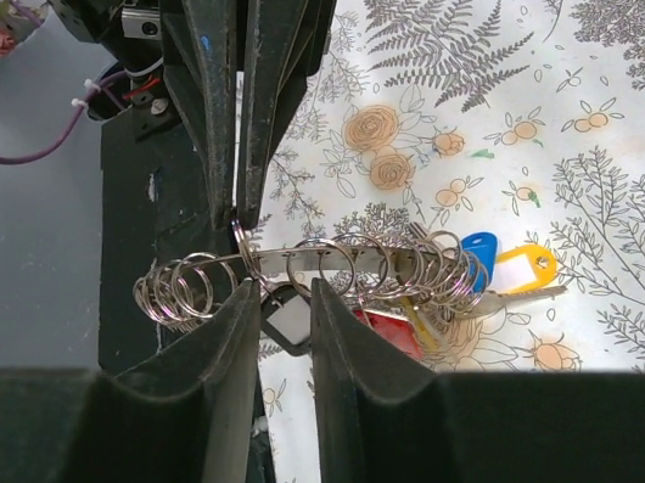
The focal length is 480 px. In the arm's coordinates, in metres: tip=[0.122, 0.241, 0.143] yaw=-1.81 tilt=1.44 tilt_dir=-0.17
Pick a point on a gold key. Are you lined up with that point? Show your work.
Gold key: at (492, 302)
Going straight down, the gripper lands at: (392, 382)
Offset right in the picture ≈ 0.056 m
Offset up in the picture ≈ 0.033 m
Picture right, in the arm's axes = (cos(yaw), sin(yaw)) = (cos(-1.81), sin(-1.81)) = (-0.237, -0.972)
Picture up, in the arm's axes = (-sin(yaw), cos(yaw)) = (0.972, -0.237)
Move = offset right × picture right + offset up × picture up = 0.056 × (-0.237, -0.972) + 0.033 × (0.972, -0.237) = (0.019, -0.062) m
New position = tip + move = (0.122, 0.241) + (0.019, -0.062) = (0.141, 0.179) m
Distance to move = √(0.019² + (-0.062)²) = 0.065 m
Lined up (within 0.02 m)? 0.065 ≥ 0.02, so no
